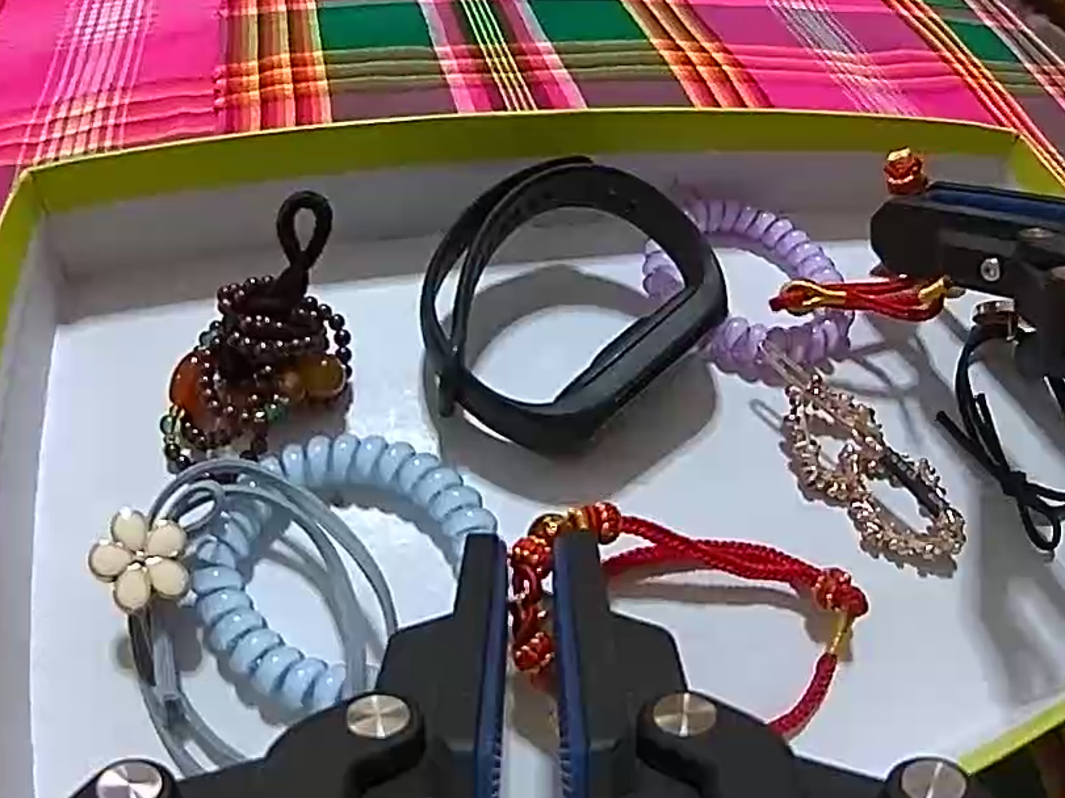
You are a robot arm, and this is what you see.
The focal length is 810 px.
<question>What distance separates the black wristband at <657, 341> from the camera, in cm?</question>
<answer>approx. 15.3 cm</answer>
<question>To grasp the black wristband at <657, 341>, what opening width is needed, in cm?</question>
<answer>approx. 6.7 cm</answer>
